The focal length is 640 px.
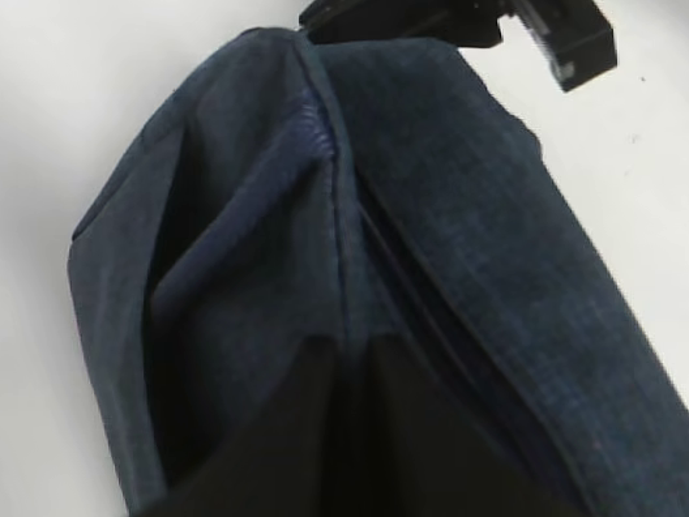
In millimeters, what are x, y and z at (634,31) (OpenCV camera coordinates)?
(158, -123, 345)

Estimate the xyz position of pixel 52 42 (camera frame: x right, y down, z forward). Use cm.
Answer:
(-14.3, -10.6, 31.1)

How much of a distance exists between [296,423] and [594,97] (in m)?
0.304

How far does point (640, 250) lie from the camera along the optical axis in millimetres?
323

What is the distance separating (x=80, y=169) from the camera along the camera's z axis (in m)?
0.301

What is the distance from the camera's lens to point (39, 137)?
30.2 cm

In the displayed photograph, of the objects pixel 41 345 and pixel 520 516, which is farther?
pixel 41 345

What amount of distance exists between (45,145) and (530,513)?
0.294 meters

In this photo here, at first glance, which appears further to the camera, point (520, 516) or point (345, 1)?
point (345, 1)

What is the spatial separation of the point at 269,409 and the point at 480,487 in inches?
1.22

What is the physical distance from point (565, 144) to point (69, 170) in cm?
24.5

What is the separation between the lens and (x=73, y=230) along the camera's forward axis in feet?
0.968

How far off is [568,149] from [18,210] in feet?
0.881

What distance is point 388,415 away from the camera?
0.090 m

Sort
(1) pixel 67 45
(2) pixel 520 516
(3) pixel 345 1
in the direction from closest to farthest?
1. (2) pixel 520 516
2. (3) pixel 345 1
3. (1) pixel 67 45

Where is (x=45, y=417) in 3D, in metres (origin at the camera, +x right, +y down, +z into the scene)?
(-0.125, 0.066, 0.275)

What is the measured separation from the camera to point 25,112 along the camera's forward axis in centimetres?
30.3

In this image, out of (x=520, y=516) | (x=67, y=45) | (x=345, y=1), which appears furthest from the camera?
(x=67, y=45)

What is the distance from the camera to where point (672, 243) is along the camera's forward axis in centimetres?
32.4

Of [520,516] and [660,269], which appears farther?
[660,269]

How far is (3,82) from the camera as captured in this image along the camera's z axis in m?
0.305

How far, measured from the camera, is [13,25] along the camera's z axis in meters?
0.311

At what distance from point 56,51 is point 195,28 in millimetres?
68
